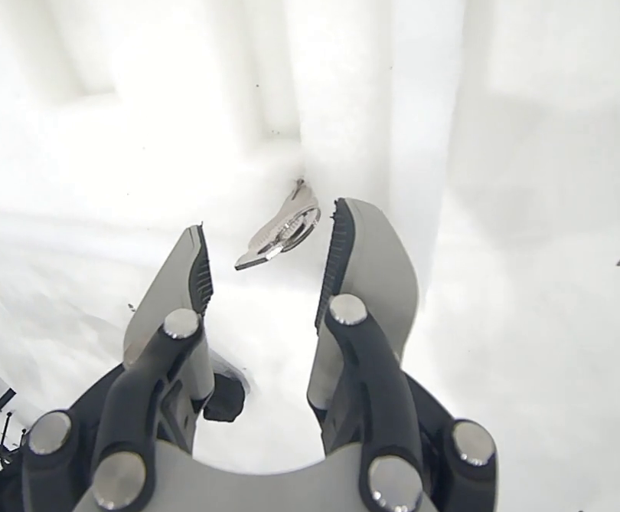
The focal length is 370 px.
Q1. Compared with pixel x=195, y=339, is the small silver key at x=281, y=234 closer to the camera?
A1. no

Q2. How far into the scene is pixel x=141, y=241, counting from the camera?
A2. 17.8 cm

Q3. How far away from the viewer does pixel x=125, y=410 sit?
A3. 6.6 cm

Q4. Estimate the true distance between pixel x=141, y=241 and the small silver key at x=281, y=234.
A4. 10.1 cm

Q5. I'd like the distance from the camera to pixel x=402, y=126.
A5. 11.0 cm

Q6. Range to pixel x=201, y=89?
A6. 12.2 cm

